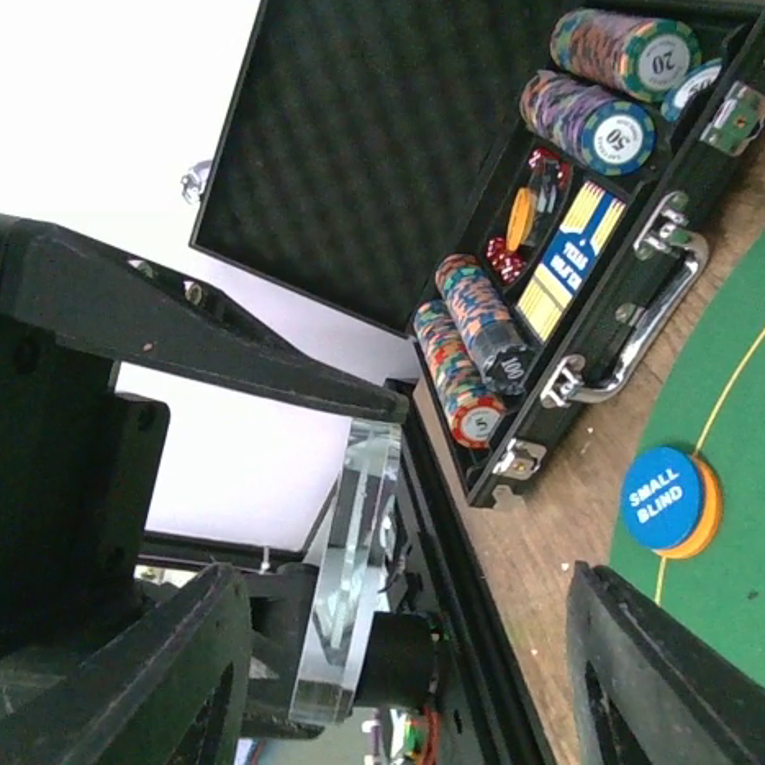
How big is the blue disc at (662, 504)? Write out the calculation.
True size ≈ 4.7 cm
Endpoints: (662, 448), (662, 547)
Size in pixels = 547 − 448 = 99 px
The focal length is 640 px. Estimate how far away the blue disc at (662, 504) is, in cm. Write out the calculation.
Distance from the camera = focal length × true size / size in pixels = 640 × 4.7 / 99 = 30.4 cm
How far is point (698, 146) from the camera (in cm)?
29.2
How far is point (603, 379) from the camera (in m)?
0.36
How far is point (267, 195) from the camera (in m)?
0.53
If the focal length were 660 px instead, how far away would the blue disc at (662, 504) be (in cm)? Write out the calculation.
Distance from the camera = focal length × true size / size in pixels = 660 × 4.7 / 99 = 31.3 cm
